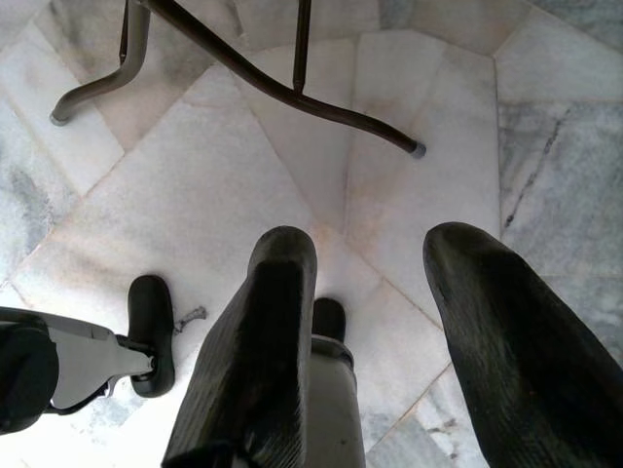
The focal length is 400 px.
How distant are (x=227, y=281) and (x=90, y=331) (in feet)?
0.802

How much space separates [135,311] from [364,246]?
37.4cm

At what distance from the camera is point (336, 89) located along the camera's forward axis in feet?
2.160

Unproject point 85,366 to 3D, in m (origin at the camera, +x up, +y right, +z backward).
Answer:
(-0.137, -0.229, -0.398)

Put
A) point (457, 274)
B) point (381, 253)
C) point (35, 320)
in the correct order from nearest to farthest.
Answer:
point (457, 274) → point (35, 320) → point (381, 253)

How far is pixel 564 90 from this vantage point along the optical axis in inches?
25.60

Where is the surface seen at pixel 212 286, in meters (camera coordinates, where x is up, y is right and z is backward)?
(-0.090, -0.160, -0.637)

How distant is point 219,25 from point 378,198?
1.317 feet

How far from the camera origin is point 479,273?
7.6cm

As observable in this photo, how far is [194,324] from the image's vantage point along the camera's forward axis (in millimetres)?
634

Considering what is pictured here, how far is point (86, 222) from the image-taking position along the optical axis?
2.157 feet

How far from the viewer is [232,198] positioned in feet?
2.128

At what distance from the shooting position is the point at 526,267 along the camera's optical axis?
7.5 centimetres

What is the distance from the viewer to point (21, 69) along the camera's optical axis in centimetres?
69.5

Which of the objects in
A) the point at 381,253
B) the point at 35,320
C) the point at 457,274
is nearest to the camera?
the point at 457,274

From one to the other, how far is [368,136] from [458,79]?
180 mm

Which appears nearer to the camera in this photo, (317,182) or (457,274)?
(457,274)

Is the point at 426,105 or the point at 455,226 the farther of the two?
the point at 426,105

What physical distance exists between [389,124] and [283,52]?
8.53 inches

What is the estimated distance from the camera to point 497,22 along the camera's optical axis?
2.173 ft

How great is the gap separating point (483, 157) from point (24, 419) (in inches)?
25.95

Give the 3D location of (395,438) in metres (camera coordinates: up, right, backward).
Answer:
(-0.323, 0.130, -0.615)
